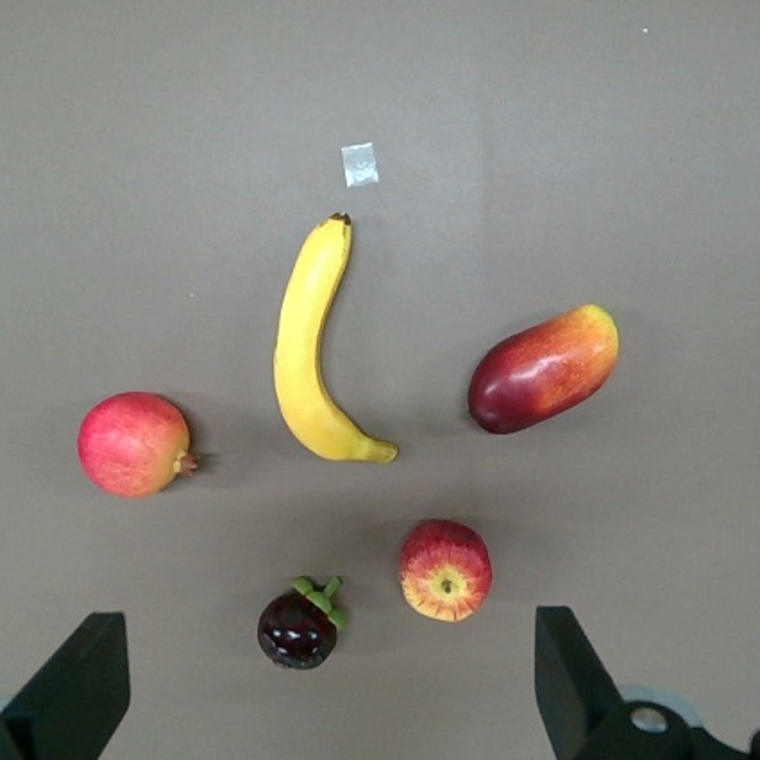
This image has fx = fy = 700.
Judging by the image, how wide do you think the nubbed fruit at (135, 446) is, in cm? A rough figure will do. 8 cm
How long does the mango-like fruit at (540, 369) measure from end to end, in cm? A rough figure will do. 12 cm
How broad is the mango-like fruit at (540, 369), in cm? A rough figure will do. 6 cm
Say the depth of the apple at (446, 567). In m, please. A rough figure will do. 0.50 m
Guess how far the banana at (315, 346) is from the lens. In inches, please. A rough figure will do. 20 in
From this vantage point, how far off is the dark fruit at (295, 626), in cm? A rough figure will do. 52 cm
